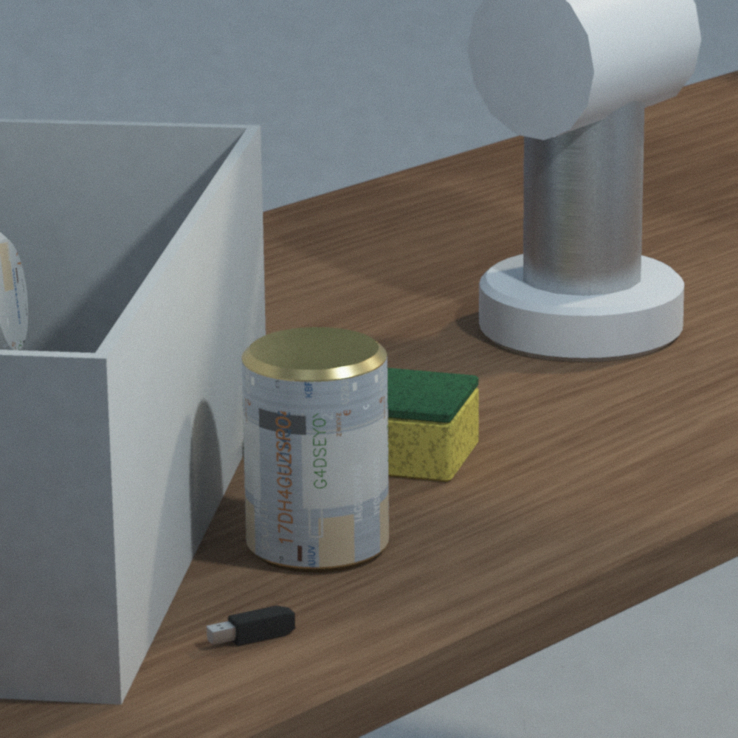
**Question:** How far does the camera sit from the plug near (253, 626), in m? Digits only.
**Answer:** 1.44

**Question:** Say how far the plug near (253, 626) is from the spot at (653, 116). I need it in m. Digits only.
**Answer:** 1.02

**Question:** Which lies at a shorter distance from the camera: the can near (316, 449) or the spot at (530, 334)?
**Answer:** can near (316, 449)

**Question:** Which is closer to where the photo was taken from, the spot at (653, 116) or the spot at (195, 425)?
**Answer:** spot at (195, 425)

**Question:** Say how far the can near (316, 449) is from the spot at (13, 613). I need it in m. Digits only.
**Answer:** 0.20

**Question:** How far is the spot at (195, 425) away from the spot at (409, 436), in m? Digits only.
**Answer:** 0.15

**Question:** Checking: how far is the spot at (530, 334) from the spot at (159, 123), in m? Digits only.
**Answer:** 0.27

**Question:** How far back from the lens is the spot at (13, 613), in m? Digits only.
**Answer:** 1.38

